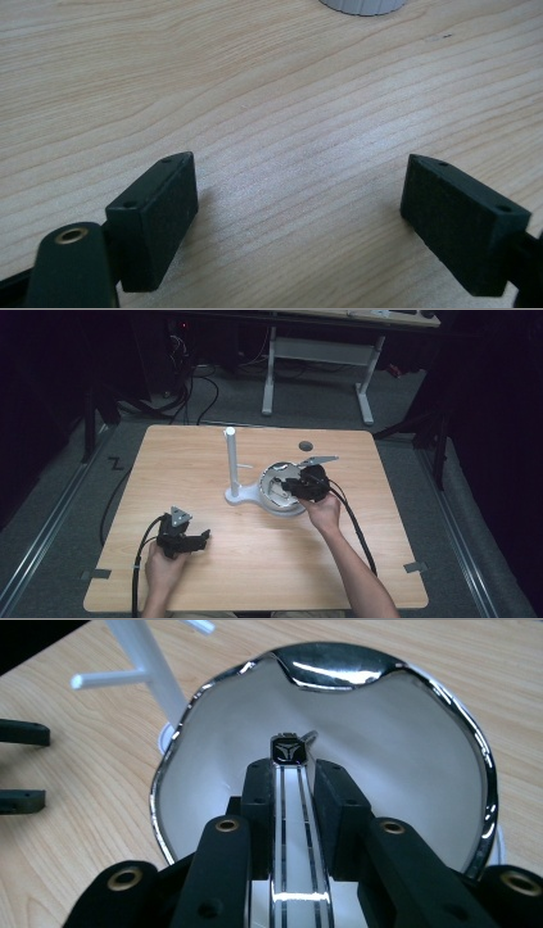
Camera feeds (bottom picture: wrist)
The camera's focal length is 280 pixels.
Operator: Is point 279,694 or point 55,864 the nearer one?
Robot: point 279,694
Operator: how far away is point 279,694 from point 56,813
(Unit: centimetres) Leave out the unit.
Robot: 22.5
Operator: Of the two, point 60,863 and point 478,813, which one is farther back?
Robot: point 60,863
